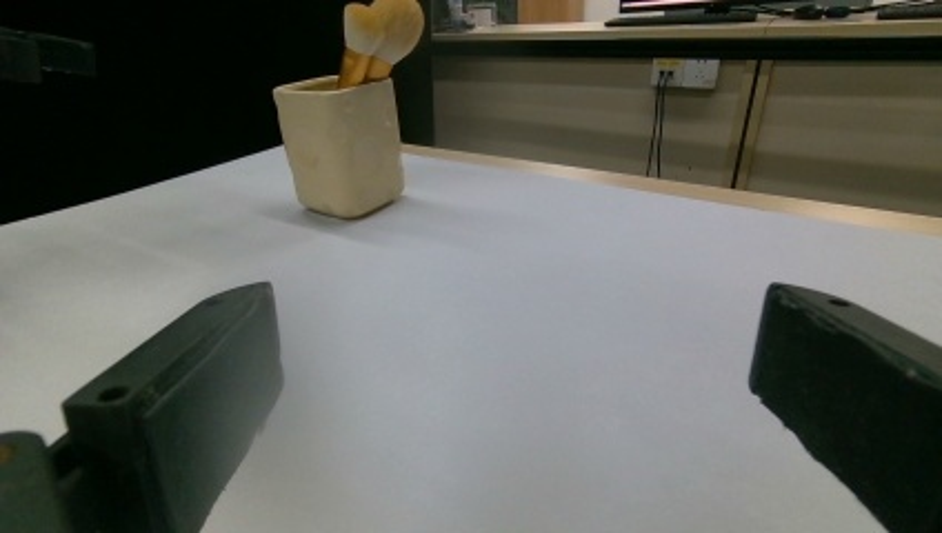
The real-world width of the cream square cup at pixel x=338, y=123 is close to 0.094m.
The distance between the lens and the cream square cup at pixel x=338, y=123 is 0.378m.
